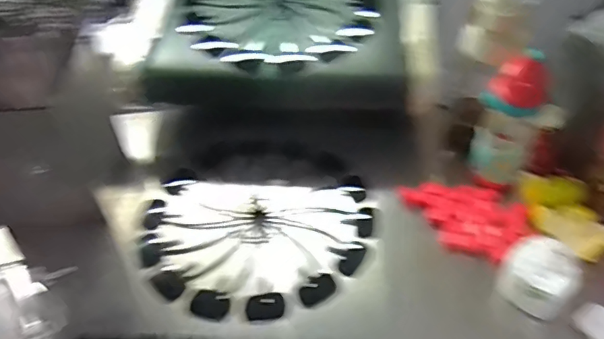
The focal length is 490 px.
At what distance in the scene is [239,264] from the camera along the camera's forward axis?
659 mm

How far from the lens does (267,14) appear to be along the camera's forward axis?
829mm

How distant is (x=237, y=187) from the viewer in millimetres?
761

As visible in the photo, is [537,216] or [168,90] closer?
[537,216]

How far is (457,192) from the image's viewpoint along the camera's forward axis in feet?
2.352

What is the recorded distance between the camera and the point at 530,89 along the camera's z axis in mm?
609

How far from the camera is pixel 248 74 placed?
79.4 cm

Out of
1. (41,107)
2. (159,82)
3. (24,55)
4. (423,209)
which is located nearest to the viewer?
(24,55)

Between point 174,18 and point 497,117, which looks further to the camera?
point 174,18

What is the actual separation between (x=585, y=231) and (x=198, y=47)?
63.7 cm

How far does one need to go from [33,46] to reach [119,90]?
23.9 cm

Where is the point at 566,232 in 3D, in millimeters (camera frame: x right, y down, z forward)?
(351, 83, 623)

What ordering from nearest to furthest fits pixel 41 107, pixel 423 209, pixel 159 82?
1. pixel 41 107
2. pixel 423 209
3. pixel 159 82

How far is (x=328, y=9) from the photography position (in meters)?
0.823

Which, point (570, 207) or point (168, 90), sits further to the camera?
point (168, 90)

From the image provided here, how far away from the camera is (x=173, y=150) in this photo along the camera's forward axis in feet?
2.684

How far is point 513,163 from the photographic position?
71.5cm

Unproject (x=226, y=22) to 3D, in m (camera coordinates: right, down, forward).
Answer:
(-0.121, -0.242, 0.828)

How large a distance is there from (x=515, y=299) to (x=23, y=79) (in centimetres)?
59.6

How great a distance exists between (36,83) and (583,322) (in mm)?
663

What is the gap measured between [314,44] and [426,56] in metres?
0.180

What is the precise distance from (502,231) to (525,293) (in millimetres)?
119

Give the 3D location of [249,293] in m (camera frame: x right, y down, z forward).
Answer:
(-0.064, 0.155, 0.621)
